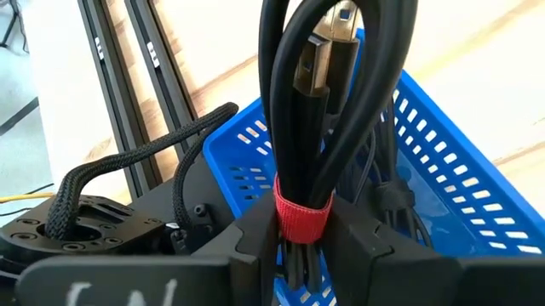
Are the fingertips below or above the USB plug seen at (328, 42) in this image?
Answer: below
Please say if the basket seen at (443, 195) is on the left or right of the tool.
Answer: right
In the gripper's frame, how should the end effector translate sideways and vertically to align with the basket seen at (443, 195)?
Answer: 9.0cm to the right, then 2.3cm down
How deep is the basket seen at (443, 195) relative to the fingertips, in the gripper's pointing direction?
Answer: ~4.9cm
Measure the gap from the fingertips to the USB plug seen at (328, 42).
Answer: ~6.2cm
